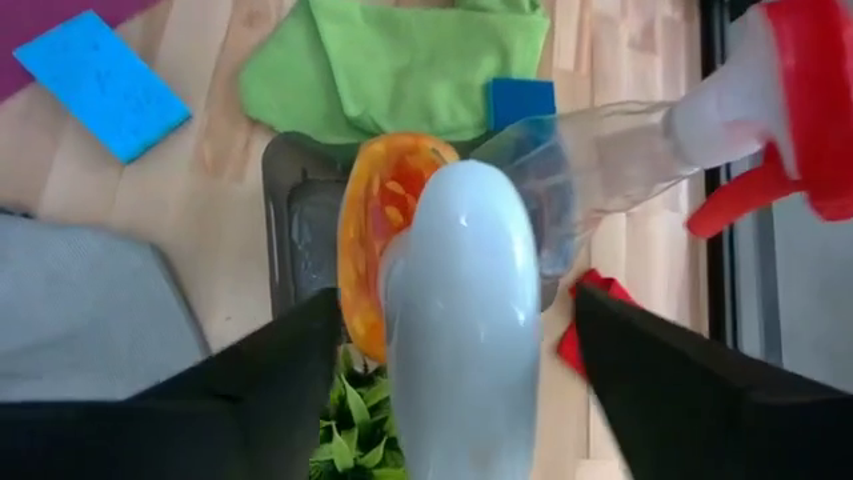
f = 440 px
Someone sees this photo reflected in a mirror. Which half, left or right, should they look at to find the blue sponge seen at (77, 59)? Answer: right
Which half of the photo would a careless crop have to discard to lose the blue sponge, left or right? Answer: left
